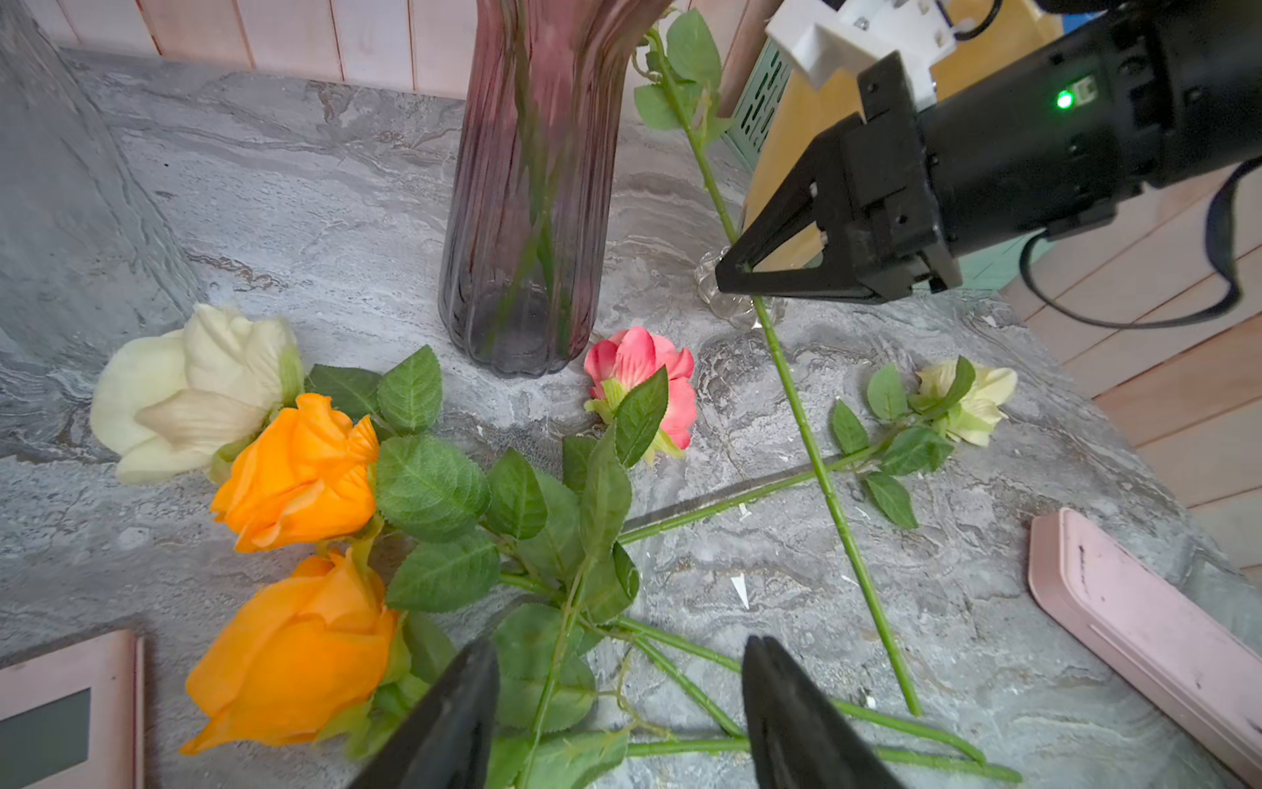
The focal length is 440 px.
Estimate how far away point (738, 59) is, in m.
0.548
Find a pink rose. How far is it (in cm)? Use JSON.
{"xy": [624, 359], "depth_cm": 26.6}
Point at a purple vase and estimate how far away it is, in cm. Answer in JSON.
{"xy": [528, 220], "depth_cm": 21.6}
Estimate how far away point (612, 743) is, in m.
0.194
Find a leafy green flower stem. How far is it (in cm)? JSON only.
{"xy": [729, 743], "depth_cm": 22.5}
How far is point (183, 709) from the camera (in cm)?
17.7
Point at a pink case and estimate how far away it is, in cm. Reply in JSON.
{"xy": [1115, 603], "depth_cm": 31.4}
